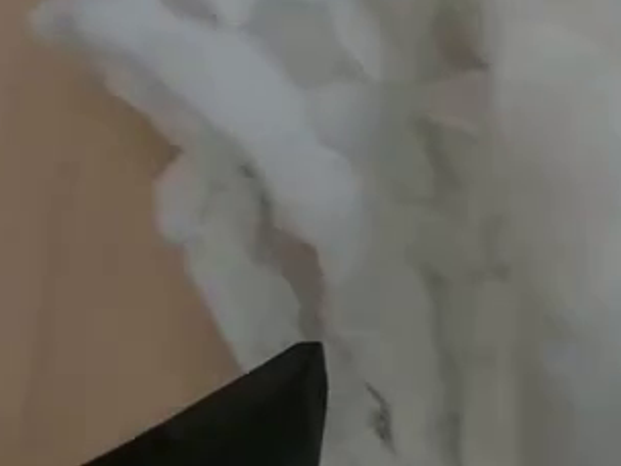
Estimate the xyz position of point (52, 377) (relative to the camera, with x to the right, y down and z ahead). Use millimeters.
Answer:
(-52, 30, 150)

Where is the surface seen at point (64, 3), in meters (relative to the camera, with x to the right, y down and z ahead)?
(-0.045, -0.044, 0.139)

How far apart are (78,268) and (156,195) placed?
2.2cm

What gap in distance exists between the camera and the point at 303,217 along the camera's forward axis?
0.411 feet

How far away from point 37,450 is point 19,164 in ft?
0.20

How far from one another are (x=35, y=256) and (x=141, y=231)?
0.02m

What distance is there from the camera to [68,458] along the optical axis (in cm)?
15.1

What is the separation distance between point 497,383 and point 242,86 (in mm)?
71

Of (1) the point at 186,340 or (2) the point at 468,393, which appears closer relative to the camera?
(2) the point at 468,393

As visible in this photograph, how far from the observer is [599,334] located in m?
0.10

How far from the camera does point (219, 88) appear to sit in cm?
12.8

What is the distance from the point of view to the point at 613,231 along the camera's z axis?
0.330 feet

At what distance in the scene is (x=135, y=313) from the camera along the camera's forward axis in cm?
14.5

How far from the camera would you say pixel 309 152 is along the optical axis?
4.95 inches

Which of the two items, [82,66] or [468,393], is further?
[82,66]

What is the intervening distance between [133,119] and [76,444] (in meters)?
0.07

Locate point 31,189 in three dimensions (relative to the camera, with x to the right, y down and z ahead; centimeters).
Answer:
(-5.4, -0.9, 14.7)

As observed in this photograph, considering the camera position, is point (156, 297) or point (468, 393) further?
point (156, 297)

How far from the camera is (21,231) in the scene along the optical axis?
0.486ft

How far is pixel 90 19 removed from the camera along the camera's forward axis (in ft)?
0.44

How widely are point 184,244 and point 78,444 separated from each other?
4.9cm
